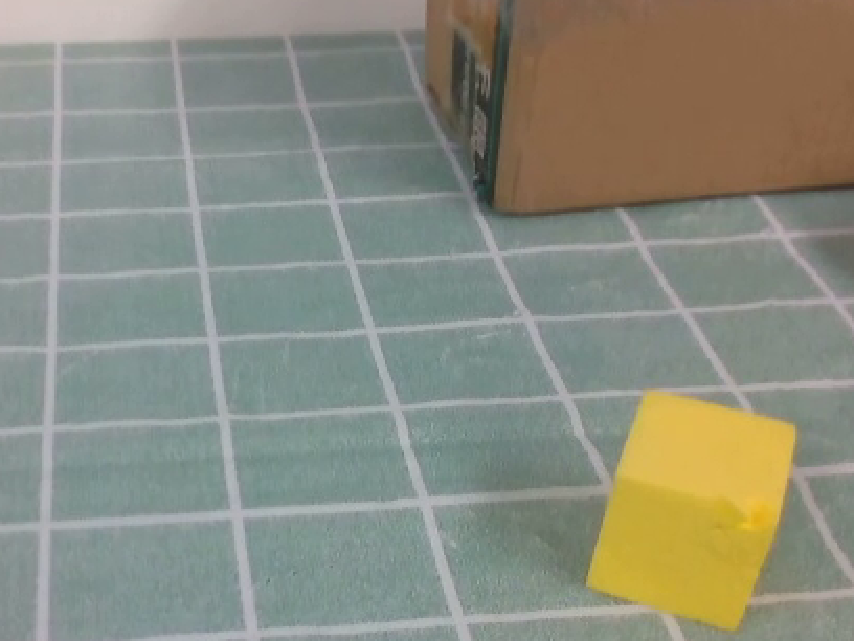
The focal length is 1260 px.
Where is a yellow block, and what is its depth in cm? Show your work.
Position in the image: (693, 510)
Opposite edges: (665, 613), (722, 407)
Size in the image = √((722 - 665)² + (613 - 407)²) = 214 px
True size ≈ 4.9 cm
Distance = focal length × true size / size in the image = 1260 × 4.9 / 214 = 28.9 cm
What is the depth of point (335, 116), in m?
0.494
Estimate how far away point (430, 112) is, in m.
0.497
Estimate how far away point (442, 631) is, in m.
0.293
